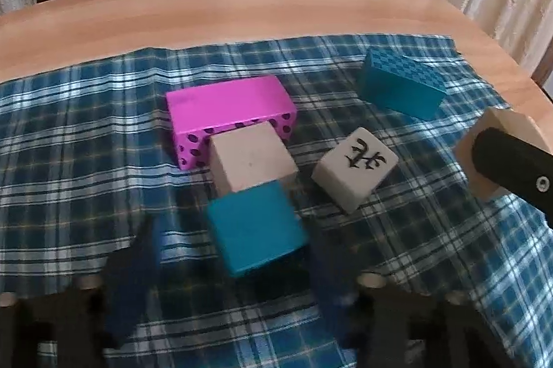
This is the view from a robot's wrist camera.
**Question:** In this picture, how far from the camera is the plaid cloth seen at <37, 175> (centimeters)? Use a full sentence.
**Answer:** The plaid cloth seen at <37, 175> sits 14.1 centimetres from the camera.

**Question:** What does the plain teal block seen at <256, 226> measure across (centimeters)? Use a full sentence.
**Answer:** The span of the plain teal block seen at <256, 226> from edge to edge is 3.1 centimetres.

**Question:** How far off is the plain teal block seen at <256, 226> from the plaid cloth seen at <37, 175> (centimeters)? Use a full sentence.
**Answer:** The real-world distance between the plaid cloth seen at <37, 175> and the plain teal block seen at <256, 226> is approximately 12.1 centimetres.

